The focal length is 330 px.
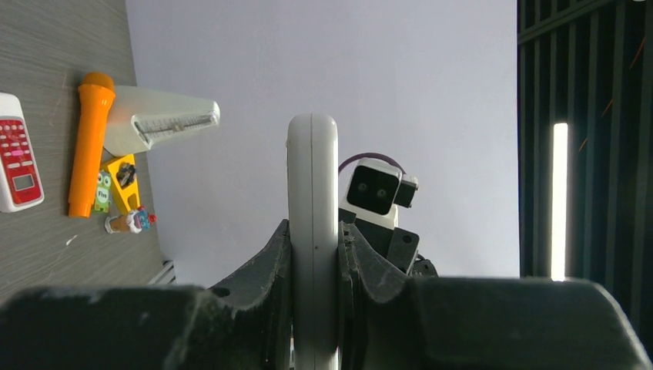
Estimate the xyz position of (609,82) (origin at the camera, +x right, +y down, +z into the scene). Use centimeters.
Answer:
(160.7, -58.9, 186.7)

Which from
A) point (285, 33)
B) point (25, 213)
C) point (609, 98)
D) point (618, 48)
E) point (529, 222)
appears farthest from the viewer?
point (529, 222)

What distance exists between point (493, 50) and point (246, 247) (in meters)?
0.802

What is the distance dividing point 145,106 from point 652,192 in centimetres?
220.5

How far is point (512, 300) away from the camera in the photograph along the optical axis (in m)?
0.034

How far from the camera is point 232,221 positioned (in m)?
0.834

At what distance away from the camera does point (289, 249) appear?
0.372 feet

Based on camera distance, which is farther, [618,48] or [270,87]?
[618,48]

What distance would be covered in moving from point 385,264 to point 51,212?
0.529 meters

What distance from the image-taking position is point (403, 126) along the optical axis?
2.758 ft

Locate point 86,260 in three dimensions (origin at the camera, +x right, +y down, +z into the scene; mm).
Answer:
(-373, 117, 511)

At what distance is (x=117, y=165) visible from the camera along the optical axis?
59.5cm

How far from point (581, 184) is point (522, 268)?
83.8 cm

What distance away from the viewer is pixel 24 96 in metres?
0.421

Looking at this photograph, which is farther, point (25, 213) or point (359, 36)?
point (359, 36)

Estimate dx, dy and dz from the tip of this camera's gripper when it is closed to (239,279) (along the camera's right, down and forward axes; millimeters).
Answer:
(-18, 5, -68)

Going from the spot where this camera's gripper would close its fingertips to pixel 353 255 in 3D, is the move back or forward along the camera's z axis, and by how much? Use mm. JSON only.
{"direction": "back", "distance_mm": 48}

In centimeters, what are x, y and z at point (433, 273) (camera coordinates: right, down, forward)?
(11.4, 9.3, 35.4)

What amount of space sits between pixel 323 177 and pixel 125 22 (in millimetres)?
808

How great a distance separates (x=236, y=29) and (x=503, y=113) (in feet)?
2.302

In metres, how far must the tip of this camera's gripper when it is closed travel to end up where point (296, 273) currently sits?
0.040

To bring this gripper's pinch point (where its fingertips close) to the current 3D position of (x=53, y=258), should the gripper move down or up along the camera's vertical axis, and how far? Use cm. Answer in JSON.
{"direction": "down", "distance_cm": 8.0}

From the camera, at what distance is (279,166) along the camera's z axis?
32.55 inches

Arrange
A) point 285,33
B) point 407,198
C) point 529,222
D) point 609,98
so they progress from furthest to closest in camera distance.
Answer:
point 529,222
point 609,98
point 285,33
point 407,198

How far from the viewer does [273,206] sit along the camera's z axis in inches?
33.00

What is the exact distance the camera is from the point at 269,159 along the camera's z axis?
2.700 ft

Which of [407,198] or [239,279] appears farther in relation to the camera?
[407,198]
